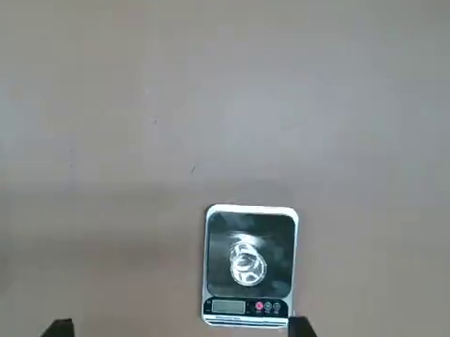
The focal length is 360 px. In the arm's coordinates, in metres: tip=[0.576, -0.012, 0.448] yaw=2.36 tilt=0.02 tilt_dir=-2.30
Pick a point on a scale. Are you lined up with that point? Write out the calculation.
Scale: at (250, 246)
Where the gripper would land: (200, 200)
Offset right in the image ~ 0.078 m
Offset up in the image ~ -0.072 m
Image right, in the arm's axes = (cos(yaw), sin(yaw)) = (cos(2.36), sin(2.36)) = (-0.710, 0.704)
Image up, in the arm's axes = (-sin(yaw), cos(yaw)) = (-0.704, -0.710)
Move = offset right * image right + offset up * image up = 0.078 * (-0.710, 0.704) + (-0.072) * (-0.704, -0.710) = (-0.005, 0.106) m
New position = tip + move = (0.576, -0.012) + (-0.005, 0.106) = (0.571, 0.094) m
Distance to move = sqrt((-0.005)**2 + 0.106**2) = 0.106 m
Lined up (within 0.02 m)? 0.106 >= 0.02, so no
